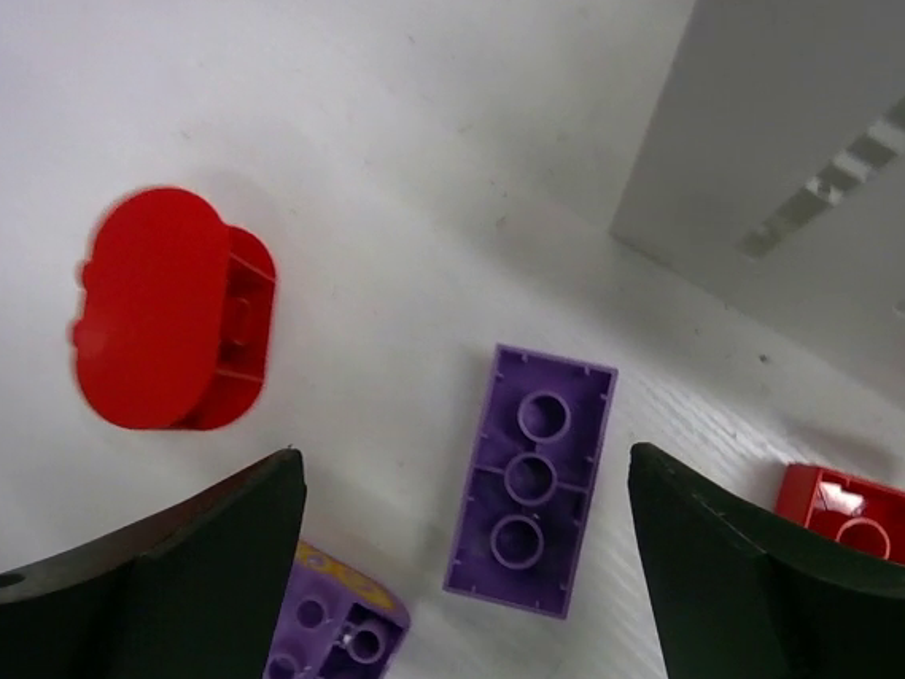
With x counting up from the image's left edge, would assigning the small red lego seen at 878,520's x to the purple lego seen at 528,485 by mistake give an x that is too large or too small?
too large
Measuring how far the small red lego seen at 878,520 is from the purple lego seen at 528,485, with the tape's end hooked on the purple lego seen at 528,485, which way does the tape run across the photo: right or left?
right
